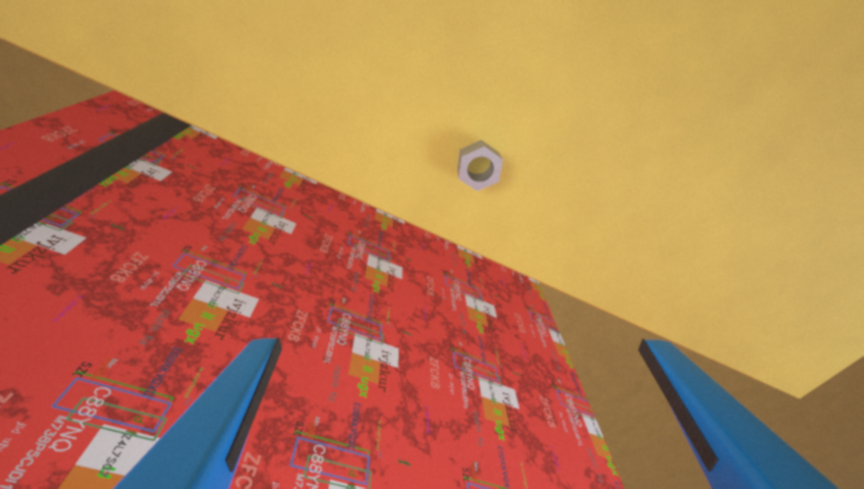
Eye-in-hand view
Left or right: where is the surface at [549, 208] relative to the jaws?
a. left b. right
b
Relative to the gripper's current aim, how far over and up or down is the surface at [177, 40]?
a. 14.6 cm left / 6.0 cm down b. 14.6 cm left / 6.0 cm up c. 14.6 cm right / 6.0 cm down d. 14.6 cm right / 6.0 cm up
b
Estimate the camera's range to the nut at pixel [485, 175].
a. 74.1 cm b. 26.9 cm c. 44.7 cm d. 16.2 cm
b
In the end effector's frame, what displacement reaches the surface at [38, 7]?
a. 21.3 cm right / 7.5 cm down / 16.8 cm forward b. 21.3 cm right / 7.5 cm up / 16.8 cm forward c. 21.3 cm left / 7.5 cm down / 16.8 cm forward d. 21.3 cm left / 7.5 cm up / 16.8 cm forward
d
